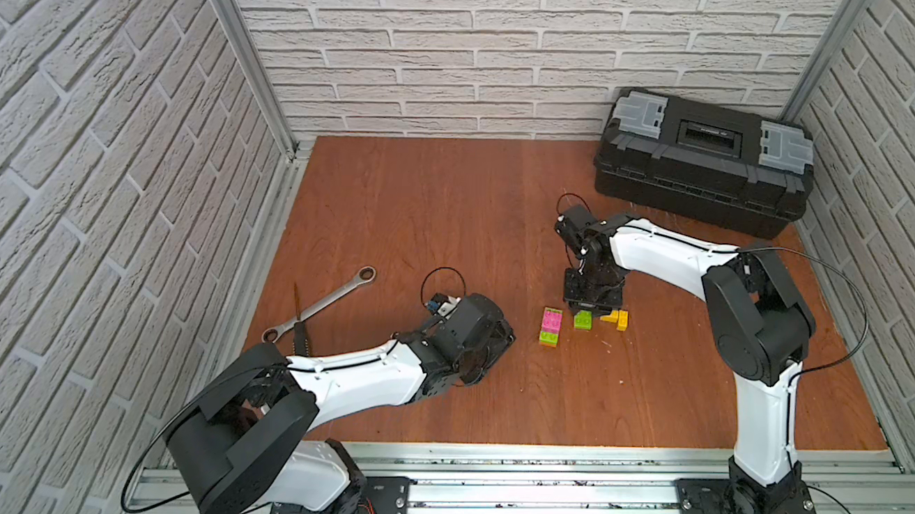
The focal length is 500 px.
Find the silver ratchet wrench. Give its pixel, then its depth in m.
(366, 276), 0.992 m
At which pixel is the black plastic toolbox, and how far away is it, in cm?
(728, 168), 96.6 cm
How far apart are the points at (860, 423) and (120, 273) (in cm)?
118.2
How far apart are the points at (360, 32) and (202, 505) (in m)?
0.857
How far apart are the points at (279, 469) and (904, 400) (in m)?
0.973
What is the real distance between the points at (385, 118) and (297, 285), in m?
0.440
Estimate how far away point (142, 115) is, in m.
0.758
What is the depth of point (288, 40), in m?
1.045
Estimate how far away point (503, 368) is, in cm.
88.9
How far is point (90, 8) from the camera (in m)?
0.657
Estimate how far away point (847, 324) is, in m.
0.993
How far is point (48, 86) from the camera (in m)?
0.597
